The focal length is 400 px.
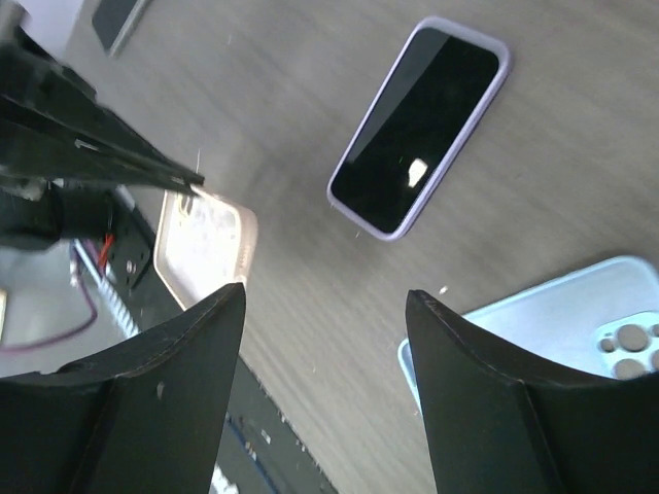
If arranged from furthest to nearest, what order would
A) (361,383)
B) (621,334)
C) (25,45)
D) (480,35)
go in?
(361,383) > (480,35) > (621,334) > (25,45)

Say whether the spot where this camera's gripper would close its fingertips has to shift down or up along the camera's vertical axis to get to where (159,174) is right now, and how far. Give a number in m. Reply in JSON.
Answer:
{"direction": "up", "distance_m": 0.062}

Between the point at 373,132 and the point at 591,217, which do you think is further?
the point at 373,132

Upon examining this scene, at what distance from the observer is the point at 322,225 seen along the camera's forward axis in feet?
1.121

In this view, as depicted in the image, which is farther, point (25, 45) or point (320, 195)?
point (320, 195)

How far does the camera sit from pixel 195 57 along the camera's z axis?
0.416 metres

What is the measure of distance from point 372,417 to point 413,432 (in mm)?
35

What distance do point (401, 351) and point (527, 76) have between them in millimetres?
207

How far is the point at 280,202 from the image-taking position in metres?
0.364

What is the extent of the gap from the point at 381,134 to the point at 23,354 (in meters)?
0.660

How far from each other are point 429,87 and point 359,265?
14.1 cm

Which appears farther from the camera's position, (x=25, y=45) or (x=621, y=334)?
(x=621, y=334)

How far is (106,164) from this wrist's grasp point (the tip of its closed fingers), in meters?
0.150

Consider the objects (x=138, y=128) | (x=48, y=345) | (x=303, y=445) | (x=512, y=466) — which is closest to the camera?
(x=512, y=466)

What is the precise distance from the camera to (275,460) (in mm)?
372

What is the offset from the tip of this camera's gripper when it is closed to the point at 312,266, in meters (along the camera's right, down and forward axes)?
(-0.013, -0.001, 0.199)

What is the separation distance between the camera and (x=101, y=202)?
46.7 centimetres

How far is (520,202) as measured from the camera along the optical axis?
0.866ft

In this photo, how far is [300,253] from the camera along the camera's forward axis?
0.354 metres

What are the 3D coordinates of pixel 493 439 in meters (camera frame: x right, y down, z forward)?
(0.028, 0.033, 0.068)

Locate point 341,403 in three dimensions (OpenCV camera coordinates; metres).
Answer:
(0.009, 0.132, 0.337)

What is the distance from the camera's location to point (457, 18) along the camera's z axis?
281mm

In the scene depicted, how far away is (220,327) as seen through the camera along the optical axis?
115 millimetres

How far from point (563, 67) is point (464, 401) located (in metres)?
0.250

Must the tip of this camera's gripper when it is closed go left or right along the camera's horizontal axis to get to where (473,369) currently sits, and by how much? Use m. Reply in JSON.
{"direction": "right", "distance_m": 0.030}

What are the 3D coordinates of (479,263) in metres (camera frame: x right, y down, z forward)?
(0.103, 0.012, 0.278)

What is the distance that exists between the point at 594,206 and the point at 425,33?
16.1cm
